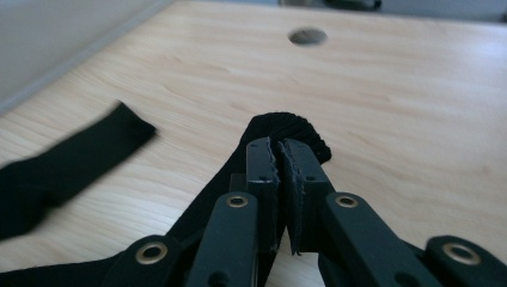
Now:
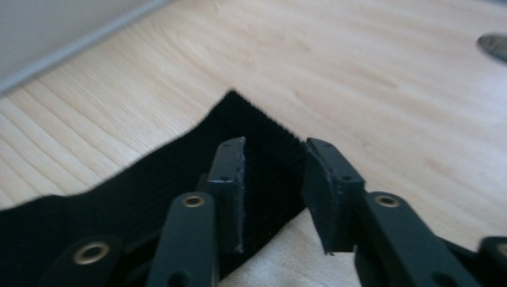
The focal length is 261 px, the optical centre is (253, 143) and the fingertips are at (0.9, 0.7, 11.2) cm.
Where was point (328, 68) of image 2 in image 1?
[189, 69]
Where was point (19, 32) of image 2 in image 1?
out of view
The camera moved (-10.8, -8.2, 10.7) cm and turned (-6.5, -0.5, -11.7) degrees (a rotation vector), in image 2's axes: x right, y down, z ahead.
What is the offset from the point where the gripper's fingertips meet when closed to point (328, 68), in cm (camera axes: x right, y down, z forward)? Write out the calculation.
Match in image 1: (189, 69)
Lens distortion: small
Corrected for the turn = (189, 69) rotated by (6.5, 0.5, 11.7) degrees = (209, 24)
Disparity in x = 209 - 328 = -119 px
Pixels from centre = 209 - 253 = -44 px
Depth = (focal length · move right - pixels from centre · move ahead) / disparity = (261 · (-10.8) - (-44) · 10.7) / (-119) = (-2818.8 - (-470.8)) / (-119) = -2348 / (-119) = 19.7 cm
Right of the camera = (x - centre x) · depth / focal length = (328 - 253) · 19.7 / 261 = 5.7 cm
Down from the camera = (y - centre y) · depth / focal length = (68 - 143) · 19.7 / 261 = -5.7 cm
Offset = (right, down, depth) - fingertips = (5.7, -5.7, 19.7) - (0.9, 0.7, 11.2) = (4.8, -6.4, 8.5) cm
Between the fingers? no
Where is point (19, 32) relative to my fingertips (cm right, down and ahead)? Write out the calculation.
Match in image 1: out of view, so can't triangulate
Estimated depth ≈ 17.1 cm
Right of the camera = (x - centre x) · depth / focal length = (19 - 253) · 17.1 / 261 = -15.3 cm
Down from the camera = (y - centre y) · depth / focal length = (32 - 143) · 17.1 / 261 = -7.3 cm
Offset = (right, down, depth) - fingertips = (-15.3, -7.3, 17.1) - (0.9, 0.7, 11.2) = (-16.2, -8.0, 5.9) cm
Between the fingers? no
